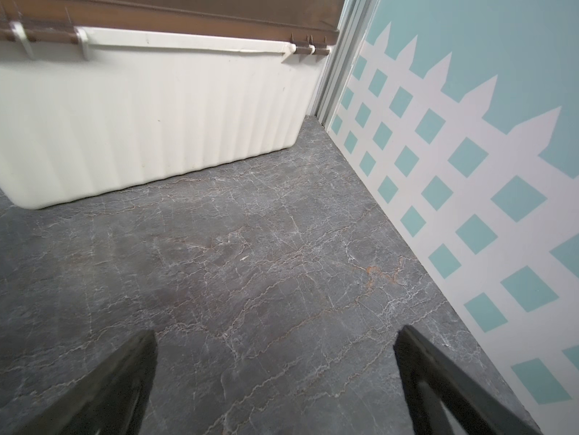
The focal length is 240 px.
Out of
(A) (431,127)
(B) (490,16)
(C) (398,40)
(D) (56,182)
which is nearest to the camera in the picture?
(D) (56,182)

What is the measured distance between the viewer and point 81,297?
0.17 meters

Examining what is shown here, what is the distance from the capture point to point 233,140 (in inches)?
10.76

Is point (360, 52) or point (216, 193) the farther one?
point (360, 52)

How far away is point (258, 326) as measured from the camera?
189 millimetres

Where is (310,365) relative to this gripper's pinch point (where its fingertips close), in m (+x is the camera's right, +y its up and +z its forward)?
(0.021, -0.053, 0.087)

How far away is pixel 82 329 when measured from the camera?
15.4 centimetres

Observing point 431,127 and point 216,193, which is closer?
point 216,193

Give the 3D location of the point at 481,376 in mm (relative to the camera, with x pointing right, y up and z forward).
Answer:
(159, -123, 217)

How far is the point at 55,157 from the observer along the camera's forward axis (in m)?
0.17

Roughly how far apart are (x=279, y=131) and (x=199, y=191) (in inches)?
5.04

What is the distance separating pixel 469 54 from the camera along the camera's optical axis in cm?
27.0

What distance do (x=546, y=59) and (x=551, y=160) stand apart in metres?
0.08

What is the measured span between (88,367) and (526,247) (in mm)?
361

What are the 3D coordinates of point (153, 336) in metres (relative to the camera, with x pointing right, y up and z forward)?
(-0.057, -0.046, 0.099)

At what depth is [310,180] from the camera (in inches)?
12.99

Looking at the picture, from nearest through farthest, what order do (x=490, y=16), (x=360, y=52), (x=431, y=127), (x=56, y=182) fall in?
(x=56, y=182) → (x=490, y=16) → (x=431, y=127) → (x=360, y=52)

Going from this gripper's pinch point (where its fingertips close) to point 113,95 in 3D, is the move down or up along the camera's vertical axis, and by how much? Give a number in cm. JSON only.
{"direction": "up", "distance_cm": 13.0}

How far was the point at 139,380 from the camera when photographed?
0.289 feet

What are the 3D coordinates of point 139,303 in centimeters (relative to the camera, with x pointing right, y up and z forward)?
(-11.2, -5.9, 17.4)

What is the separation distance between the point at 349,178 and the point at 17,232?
35.8 cm

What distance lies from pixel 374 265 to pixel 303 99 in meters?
0.20

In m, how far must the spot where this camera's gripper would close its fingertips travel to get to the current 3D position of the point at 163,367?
0.10

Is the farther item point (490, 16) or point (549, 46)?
point (490, 16)

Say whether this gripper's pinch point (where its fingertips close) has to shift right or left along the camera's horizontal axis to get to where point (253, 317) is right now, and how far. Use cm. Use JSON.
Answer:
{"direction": "left", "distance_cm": 2.3}

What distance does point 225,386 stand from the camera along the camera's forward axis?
0.16 meters

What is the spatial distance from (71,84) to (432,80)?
0.36 m
